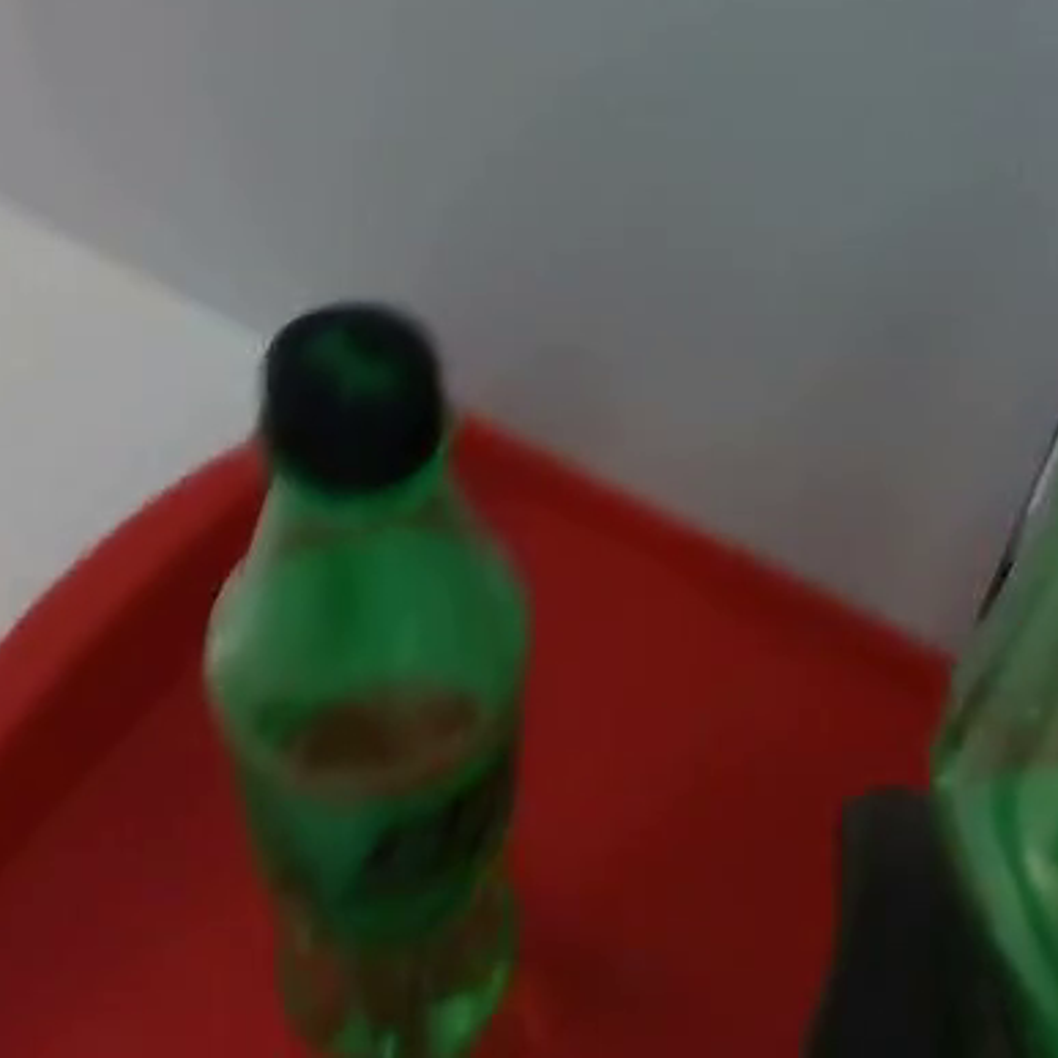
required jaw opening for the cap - 1in
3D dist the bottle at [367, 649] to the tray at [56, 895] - 8in
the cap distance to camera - 10in
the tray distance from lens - 18in
